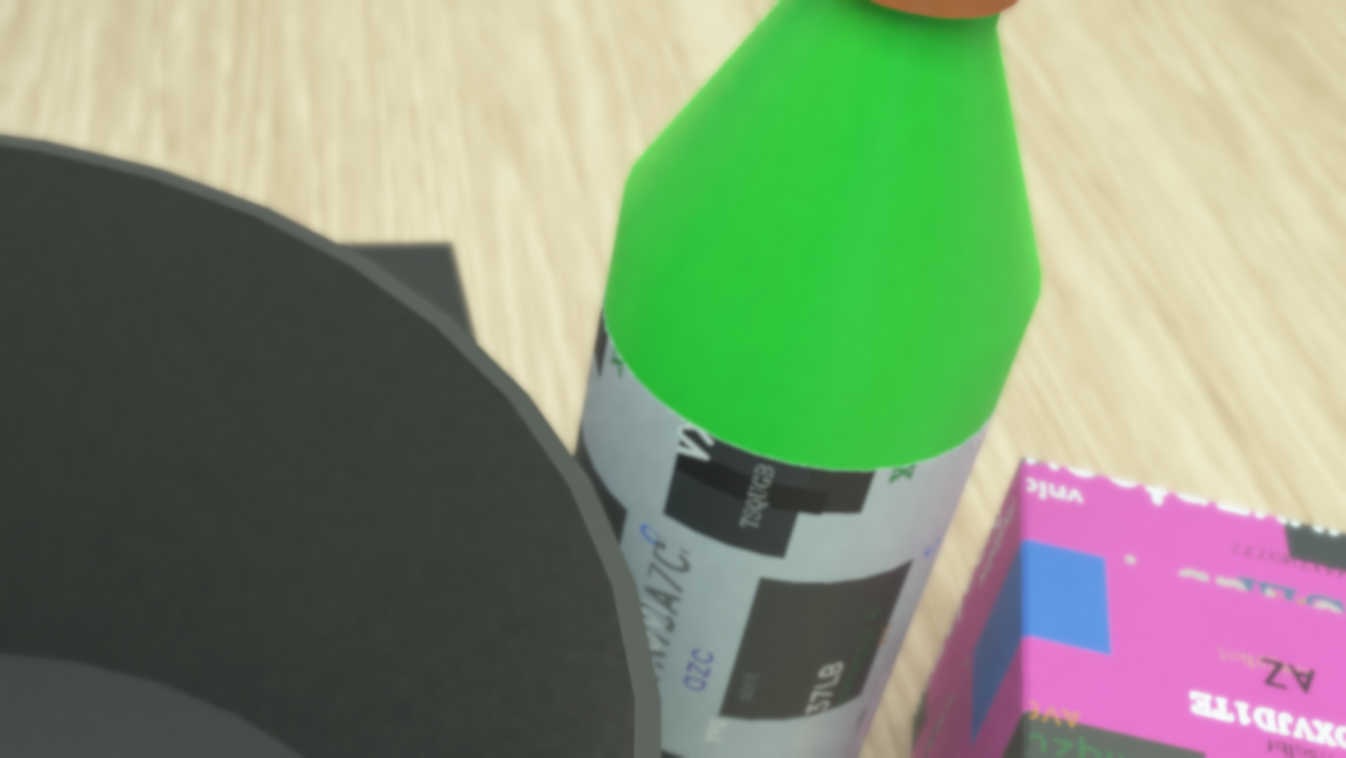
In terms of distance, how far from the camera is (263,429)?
10.36 inches

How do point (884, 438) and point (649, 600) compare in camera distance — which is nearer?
point (884, 438)

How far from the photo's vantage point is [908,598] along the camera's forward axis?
0.261 m

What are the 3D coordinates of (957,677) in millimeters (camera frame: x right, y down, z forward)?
(52, 54, 306)

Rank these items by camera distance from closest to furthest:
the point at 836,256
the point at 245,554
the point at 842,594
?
the point at 836,256 → the point at 842,594 → the point at 245,554

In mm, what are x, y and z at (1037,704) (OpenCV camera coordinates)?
(54, 49, 251)

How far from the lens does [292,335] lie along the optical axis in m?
0.249

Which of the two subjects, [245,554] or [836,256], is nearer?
[836,256]

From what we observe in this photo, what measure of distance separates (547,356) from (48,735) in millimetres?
152

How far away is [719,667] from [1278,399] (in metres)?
0.246

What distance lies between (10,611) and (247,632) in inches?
1.81

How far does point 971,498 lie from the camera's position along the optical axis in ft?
1.296

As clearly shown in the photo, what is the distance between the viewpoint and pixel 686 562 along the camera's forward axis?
0.806ft

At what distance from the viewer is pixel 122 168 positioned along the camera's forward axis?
243 mm

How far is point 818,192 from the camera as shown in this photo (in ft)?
0.698

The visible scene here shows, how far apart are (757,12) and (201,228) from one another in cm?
34.5

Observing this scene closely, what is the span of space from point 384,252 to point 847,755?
199mm

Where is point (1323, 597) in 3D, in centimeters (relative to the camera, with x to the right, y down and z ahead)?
(10.8, 3.6, 28.0)

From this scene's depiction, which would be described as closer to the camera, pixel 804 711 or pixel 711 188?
pixel 711 188

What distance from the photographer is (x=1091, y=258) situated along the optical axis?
1.581ft

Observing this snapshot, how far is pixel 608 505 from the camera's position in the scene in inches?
9.95

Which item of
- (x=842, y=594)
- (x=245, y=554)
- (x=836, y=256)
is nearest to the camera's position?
(x=836, y=256)

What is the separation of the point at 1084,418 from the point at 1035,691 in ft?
0.599
